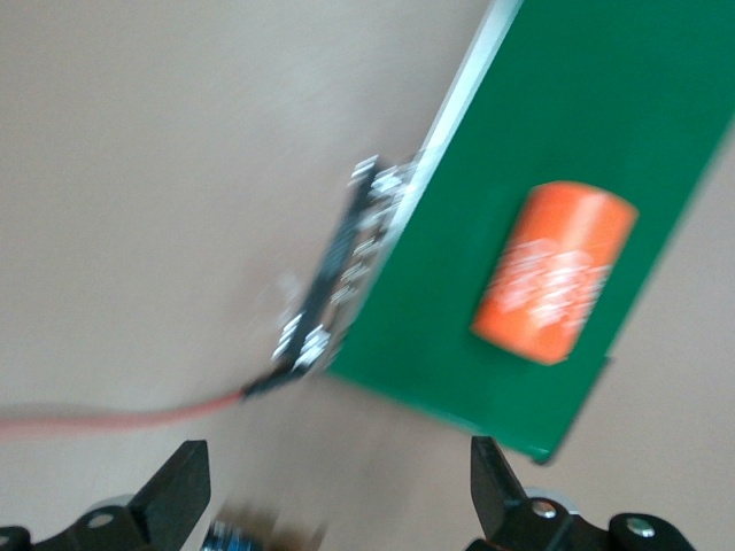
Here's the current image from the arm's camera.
Q: What's the range from the camera to the orange cylinder? Use centimeters. Just the number.
A: 22.2
Q: Estimate how far the orange cylinder sits to the left or right of the gripper tips. Use centimeters. Just the number. Count right as positive.
A: 10.9
Q: To get the orange cylinder straight ahead of the gripper, up or down in its camera view?
A: up
